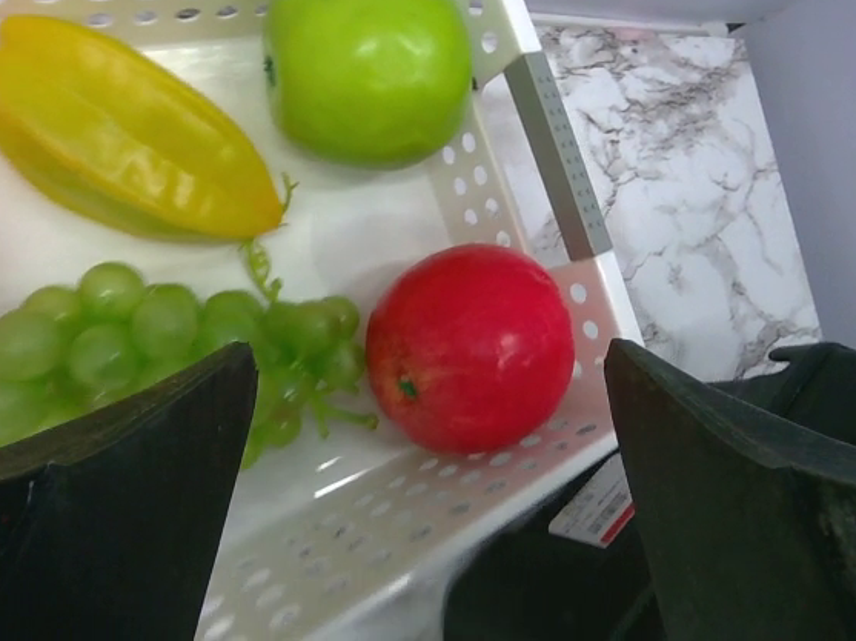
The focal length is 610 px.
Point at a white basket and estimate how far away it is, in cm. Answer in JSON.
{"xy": [550, 134], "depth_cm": 22.4}
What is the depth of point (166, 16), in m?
0.215
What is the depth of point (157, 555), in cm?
9.8
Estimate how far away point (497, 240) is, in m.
0.263
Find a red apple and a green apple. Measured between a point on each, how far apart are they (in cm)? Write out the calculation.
Red apple: pixel (469, 346), depth ≈ 20.2 cm
Green apple: pixel (366, 57), depth ≈ 19.8 cm
Gap in the image plane ≈ 10.1 cm
Depth gap = 20.2 - 19.8 = 0.4 cm
Distance = √(gap in the image plane² + depth gap²) = √(10.1² + 0.4²) = 10.1 cm
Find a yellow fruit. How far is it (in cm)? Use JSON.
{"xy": [120, 131], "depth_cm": 17.7}
